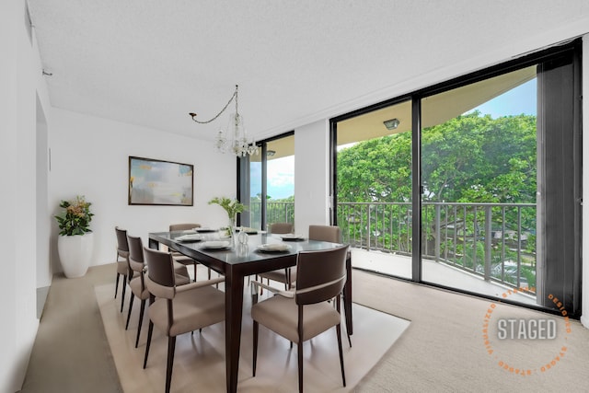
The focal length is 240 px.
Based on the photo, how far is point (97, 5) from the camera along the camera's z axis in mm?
1780

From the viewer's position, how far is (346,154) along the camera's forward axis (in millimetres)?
4801

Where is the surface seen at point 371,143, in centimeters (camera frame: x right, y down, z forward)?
(151, -105, 471)

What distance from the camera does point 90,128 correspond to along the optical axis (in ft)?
13.0

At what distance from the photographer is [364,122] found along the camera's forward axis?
4160 millimetres

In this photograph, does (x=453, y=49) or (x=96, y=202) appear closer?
(x=453, y=49)

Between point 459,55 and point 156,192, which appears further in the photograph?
point 156,192

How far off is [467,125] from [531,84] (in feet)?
2.01

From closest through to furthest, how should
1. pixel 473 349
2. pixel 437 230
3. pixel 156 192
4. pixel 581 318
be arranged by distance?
pixel 473 349 < pixel 581 318 < pixel 437 230 < pixel 156 192

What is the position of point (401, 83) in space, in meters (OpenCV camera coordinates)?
(1.30, -1.37, 2.91)

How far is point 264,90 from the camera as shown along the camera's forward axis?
10.2 ft

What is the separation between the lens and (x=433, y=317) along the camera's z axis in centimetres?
223

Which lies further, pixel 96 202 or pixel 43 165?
pixel 96 202

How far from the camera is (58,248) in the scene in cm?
341

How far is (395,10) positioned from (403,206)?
3.20m

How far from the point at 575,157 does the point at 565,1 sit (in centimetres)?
126

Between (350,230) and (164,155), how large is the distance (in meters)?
4.10

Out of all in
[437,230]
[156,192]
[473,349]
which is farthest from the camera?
[156,192]

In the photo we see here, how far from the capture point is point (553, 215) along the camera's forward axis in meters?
2.26

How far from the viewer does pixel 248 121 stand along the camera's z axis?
4.32 meters

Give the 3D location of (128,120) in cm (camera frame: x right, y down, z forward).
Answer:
(-292, -134, 421)

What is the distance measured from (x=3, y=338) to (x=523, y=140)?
4161mm

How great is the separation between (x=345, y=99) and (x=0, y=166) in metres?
3.34
